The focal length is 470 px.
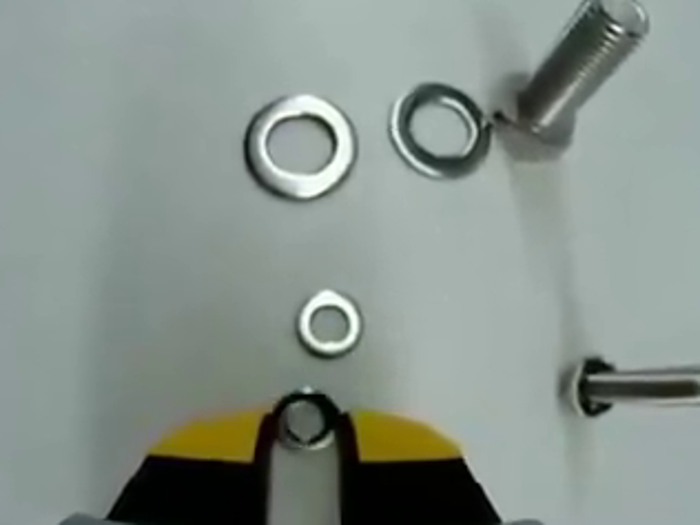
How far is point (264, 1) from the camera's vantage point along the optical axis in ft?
0.517

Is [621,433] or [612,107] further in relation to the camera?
[612,107]

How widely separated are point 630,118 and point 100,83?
209 mm

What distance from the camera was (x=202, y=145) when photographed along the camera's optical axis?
0.467 ft

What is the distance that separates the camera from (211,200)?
13.9cm

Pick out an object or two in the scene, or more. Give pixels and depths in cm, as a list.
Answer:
- small bolt [650, 382]: 10.1 cm

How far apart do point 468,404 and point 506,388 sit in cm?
1.3

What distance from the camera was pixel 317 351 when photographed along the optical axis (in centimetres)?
13.2

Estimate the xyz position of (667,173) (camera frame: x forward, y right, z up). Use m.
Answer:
(0.160, 0.134, 0.031)

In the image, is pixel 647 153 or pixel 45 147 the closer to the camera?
pixel 45 147

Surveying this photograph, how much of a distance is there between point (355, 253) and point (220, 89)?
7.2cm

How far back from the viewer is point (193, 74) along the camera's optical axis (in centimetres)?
14.8

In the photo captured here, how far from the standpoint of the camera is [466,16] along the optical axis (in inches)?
6.51

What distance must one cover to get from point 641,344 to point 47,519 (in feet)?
0.677

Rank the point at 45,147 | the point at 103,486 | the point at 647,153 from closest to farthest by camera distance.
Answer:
the point at 103,486, the point at 45,147, the point at 647,153

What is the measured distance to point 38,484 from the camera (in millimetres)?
113

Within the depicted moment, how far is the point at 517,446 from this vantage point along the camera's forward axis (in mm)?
132

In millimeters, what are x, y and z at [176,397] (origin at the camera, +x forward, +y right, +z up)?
(125, -49, -40)
